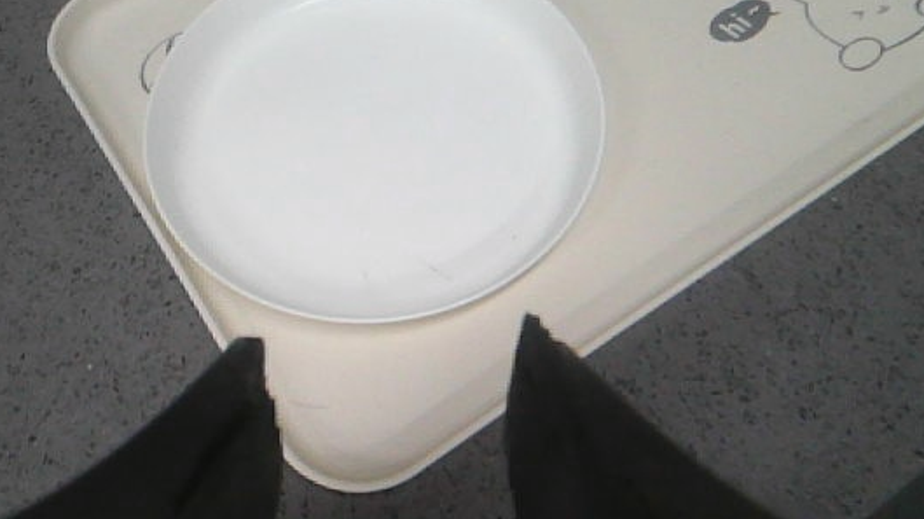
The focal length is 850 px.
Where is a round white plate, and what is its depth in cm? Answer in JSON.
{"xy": [376, 123], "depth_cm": 36.0}
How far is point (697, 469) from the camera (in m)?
0.084
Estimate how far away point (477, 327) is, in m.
0.315
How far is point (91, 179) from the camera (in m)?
0.360
